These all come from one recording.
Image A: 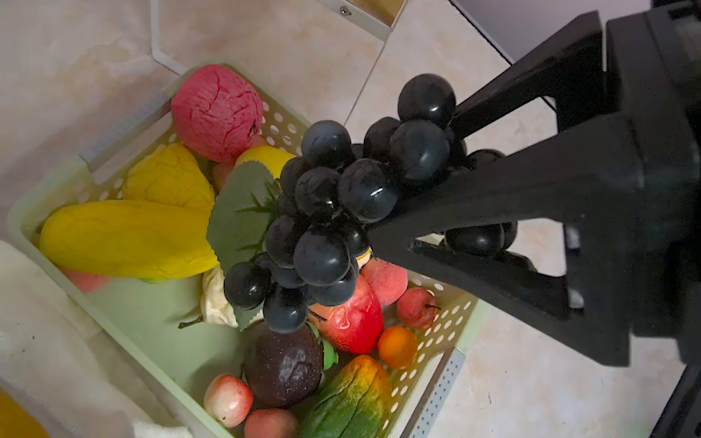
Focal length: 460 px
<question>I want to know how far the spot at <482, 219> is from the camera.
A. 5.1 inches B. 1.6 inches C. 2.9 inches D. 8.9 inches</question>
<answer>A. 5.1 inches</answer>
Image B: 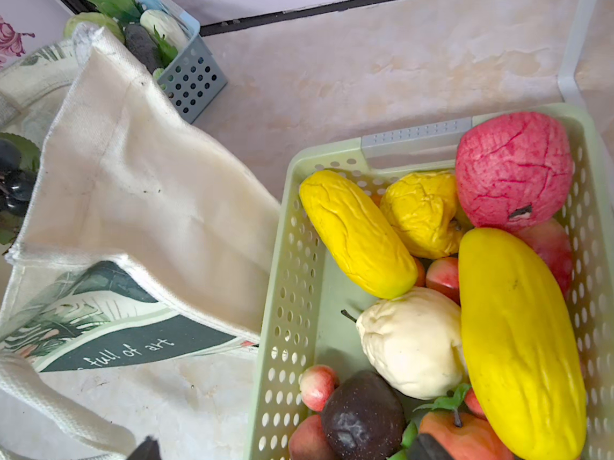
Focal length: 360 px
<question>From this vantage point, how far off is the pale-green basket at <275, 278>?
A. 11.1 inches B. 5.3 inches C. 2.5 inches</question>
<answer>A. 11.1 inches</answer>
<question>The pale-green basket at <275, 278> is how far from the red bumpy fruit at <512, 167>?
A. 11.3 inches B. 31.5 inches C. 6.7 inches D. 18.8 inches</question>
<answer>C. 6.7 inches</answer>
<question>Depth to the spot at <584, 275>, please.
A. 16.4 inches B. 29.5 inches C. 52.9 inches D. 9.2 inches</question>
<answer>D. 9.2 inches</answer>
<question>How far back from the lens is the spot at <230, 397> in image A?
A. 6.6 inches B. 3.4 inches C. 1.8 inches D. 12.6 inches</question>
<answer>D. 12.6 inches</answer>
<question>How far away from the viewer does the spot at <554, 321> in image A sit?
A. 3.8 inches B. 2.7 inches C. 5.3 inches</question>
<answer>C. 5.3 inches</answer>
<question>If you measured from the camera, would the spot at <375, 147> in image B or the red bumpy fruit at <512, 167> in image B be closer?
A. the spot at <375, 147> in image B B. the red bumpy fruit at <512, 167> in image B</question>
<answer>B. the red bumpy fruit at <512, 167> in image B</answer>
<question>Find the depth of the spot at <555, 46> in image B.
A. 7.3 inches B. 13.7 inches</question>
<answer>B. 13.7 inches</answer>
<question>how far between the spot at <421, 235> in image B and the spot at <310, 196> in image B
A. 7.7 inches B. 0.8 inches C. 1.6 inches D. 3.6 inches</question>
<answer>D. 3.6 inches</answer>
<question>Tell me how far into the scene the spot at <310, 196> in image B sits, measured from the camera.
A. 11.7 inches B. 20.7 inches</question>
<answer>A. 11.7 inches</answer>
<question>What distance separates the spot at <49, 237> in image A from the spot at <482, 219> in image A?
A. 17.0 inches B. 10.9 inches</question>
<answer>B. 10.9 inches</answer>
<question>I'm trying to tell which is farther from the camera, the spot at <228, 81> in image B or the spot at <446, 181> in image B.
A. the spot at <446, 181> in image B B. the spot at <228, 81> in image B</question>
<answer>B. the spot at <228, 81> in image B</answer>
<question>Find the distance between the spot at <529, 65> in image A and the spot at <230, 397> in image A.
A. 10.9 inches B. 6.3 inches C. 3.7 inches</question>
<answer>A. 10.9 inches</answer>
